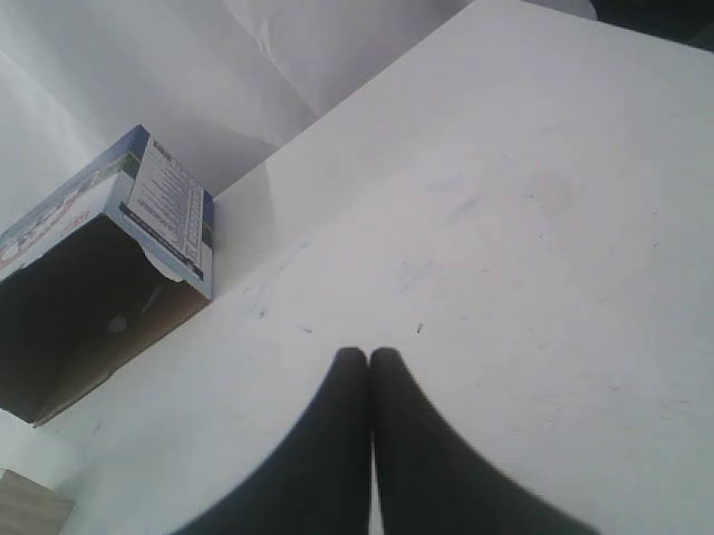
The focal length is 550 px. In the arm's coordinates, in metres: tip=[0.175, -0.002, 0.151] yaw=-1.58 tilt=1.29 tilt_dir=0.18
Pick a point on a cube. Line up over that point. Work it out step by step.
Cube: at (28, 504)
Where the gripper would land: below the picture
Error right in the picture ≈ -0.361 m
Error up in the picture ≈ 0.115 m
Picture right, in the arm's axes = (cos(yaw), sin(yaw)) = (cos(-1.58), sin(-1.58)) = (-0.009, -1.000)
Picture up, in the arm's axes = (-sin(yaw), cos(yaw)) = (1.000, -0.009)
Move = error right × picture right + error up × picture up = -0.361 × (-0.009, -1.000) + 0.115 × (1.000, -0.009) = (0.118, 0.360) m
Target = tip + move = (0.175, -0.002) + (0.118, 0.360) = (0.293, 0.358) m
Distance to move = √(0.118² + 0.360²) = 0.379 m
Lined up to begin with (within 0.02 m)? 0.379 ≥ 0.02, so no
